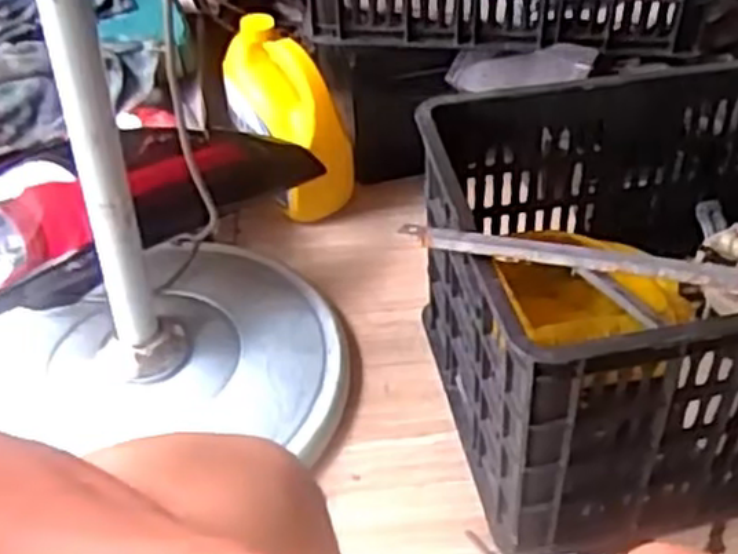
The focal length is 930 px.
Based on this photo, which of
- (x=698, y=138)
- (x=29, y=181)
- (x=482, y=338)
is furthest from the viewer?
(x=698, y=138)

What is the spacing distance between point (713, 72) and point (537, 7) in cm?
23.9

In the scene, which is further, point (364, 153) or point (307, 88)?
point (364, 153)

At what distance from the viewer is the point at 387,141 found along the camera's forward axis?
4.601 feet

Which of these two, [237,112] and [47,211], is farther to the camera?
[237,112]

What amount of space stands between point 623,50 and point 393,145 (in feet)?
1.44

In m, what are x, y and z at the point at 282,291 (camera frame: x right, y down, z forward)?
(-0.092, 0.014, 1.033)

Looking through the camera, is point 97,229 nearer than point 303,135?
Yes

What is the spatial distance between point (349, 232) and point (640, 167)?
366 millimetres

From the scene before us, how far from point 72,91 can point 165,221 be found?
24.8 cm

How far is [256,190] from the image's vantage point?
1.00 metres

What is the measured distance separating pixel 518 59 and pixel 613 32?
0.12 metres

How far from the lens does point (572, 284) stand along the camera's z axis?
3.332 feet

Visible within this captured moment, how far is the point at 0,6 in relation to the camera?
1110 mm

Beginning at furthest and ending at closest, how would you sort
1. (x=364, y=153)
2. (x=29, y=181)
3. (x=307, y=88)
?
(x=364, y=153)
(x=307, y=88)
(x=29, y=181)

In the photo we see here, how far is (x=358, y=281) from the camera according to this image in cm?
109.2

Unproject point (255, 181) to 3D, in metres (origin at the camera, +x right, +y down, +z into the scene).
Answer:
(-0.119, -0.102, 0.996)

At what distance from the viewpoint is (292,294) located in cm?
103.0

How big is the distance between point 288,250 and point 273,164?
0.542 feet

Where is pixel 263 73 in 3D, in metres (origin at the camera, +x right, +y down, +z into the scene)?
(-0.124, -0.242, 1.109)

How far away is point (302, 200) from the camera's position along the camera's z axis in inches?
45.33

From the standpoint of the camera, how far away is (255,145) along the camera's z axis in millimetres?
1007

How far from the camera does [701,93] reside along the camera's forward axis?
92.2cm
